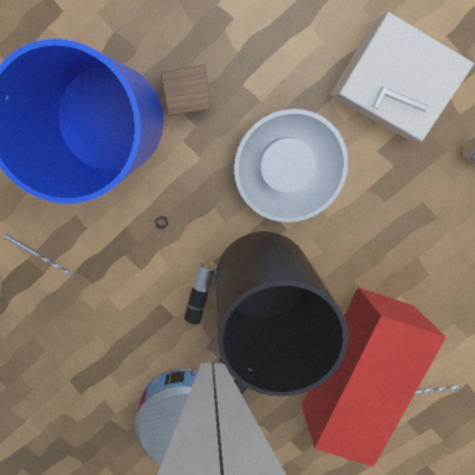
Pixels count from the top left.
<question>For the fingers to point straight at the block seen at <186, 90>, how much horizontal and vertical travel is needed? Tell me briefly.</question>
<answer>Jog 1.3cm left and 10.6cm up.</answer>
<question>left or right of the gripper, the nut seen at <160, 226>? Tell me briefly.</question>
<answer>My answer: left.</answer>
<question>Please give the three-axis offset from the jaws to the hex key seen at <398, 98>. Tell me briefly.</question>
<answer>That's 12.9cm right, 10.2cm up and 15.6cm forward.</answer>
